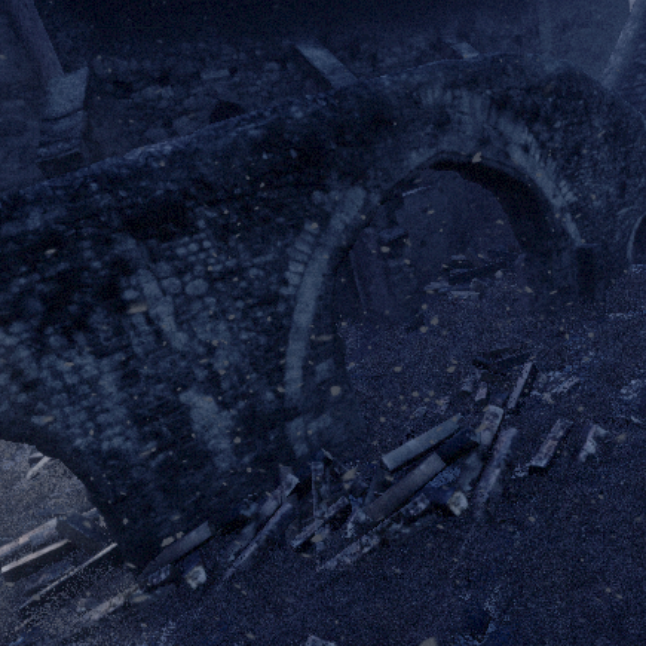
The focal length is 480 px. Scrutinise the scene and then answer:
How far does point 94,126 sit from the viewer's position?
757cm

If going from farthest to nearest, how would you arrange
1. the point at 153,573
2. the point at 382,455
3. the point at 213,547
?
the point at 382,455
the point at 213,547
the point at 153,573

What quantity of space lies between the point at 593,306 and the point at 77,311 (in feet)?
27.1

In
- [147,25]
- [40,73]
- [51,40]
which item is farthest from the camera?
[40,73]

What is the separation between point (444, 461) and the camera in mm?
5582

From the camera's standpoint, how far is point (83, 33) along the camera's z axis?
7.89 metres

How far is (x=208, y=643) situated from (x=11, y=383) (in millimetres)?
3091

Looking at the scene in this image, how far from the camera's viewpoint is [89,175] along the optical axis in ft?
16.0

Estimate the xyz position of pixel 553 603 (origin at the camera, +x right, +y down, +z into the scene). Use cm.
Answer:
(190, 231, 371)

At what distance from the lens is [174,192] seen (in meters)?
5.03

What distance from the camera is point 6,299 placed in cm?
454

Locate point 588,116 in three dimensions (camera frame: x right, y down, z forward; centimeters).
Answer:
(462, -357, 781)

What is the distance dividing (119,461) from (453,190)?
34.9 feet

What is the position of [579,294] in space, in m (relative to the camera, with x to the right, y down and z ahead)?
(4.87, -0.53, 8.52)

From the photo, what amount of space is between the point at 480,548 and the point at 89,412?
4.14 m

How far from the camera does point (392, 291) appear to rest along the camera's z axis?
405 inches

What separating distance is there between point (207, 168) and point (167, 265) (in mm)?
1098

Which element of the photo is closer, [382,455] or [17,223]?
[17,223]

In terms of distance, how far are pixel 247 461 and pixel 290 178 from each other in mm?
3430

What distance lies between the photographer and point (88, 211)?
4727 millimetres

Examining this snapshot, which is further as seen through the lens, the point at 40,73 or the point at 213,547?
the point at 40,73

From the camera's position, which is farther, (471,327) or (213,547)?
(471,327)

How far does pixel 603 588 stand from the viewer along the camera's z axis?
3.67 m
